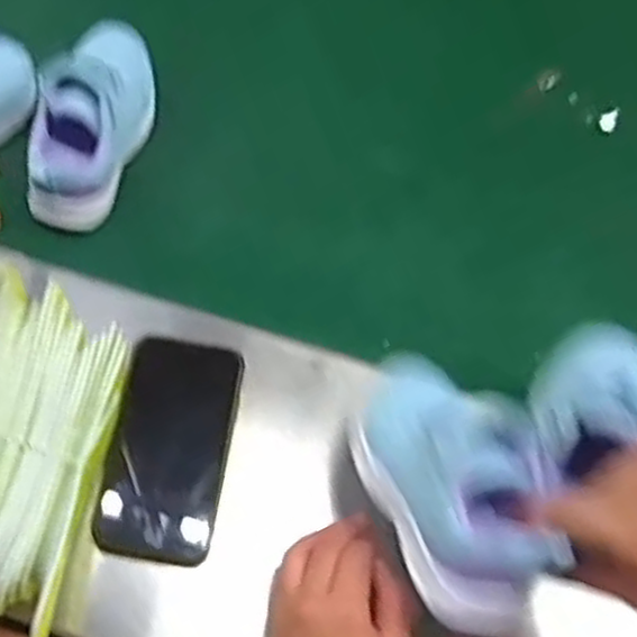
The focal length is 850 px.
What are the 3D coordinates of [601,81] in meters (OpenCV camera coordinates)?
(0.280, -0.233, 0.996)

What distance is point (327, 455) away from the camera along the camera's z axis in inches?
23.38

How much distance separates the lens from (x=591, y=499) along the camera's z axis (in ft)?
1.437

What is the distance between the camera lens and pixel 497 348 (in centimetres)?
67.3

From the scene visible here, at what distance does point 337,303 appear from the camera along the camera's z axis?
0.653 meters

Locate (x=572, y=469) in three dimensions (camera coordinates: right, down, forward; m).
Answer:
(0.139, 0.087, 0.501)

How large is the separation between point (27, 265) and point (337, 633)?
1.060 ft

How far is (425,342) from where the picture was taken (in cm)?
66.1

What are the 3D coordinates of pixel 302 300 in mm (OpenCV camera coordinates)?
(-14, -10, 653)

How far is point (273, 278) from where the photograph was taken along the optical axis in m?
0.656

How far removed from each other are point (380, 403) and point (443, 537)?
10.4 cm

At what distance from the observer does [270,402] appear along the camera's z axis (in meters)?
0.600

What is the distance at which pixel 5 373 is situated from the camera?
47.4 centimetres

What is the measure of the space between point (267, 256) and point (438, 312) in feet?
0.438

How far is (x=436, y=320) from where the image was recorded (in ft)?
2.184
